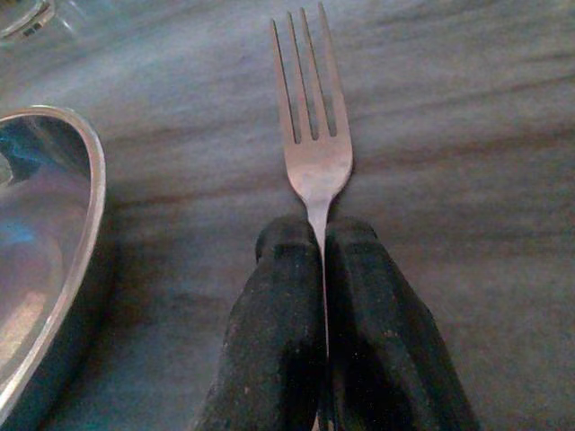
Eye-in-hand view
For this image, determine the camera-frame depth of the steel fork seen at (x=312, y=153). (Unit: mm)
Maybe 125 mm.
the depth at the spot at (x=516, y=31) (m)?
Somewhere near 0.124 m.
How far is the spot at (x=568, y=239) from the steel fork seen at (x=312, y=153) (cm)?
Roughly 7.5 cm in a straight line.
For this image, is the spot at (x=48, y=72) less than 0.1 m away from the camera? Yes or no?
no
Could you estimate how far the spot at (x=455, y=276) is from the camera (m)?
Roughly 0.091 m from the viewpoint.
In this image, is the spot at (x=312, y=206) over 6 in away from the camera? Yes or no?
no
